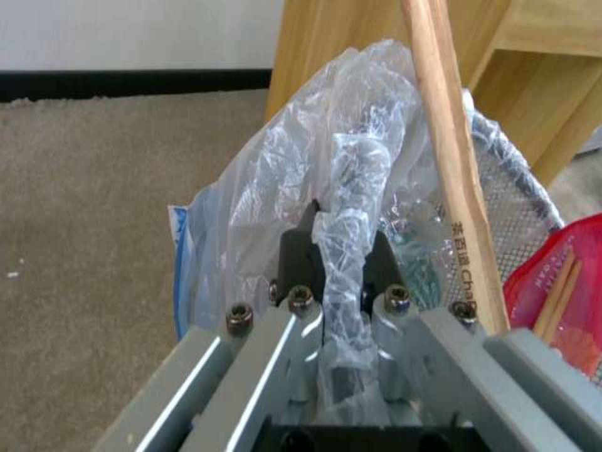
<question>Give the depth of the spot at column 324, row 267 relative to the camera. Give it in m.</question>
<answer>I'd say 0.11 metres.</answer>
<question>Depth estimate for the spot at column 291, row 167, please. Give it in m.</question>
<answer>It's about 0.16 metres away.</answer>
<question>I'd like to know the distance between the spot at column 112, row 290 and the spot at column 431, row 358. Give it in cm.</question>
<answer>I'd say 50 centimetres.</answer>
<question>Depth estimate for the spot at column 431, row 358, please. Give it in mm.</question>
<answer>Roughly 82 millimetres.</answer>
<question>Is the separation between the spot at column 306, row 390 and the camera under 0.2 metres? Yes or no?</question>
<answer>yes</answer>
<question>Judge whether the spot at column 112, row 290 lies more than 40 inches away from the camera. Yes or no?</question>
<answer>no</answer>
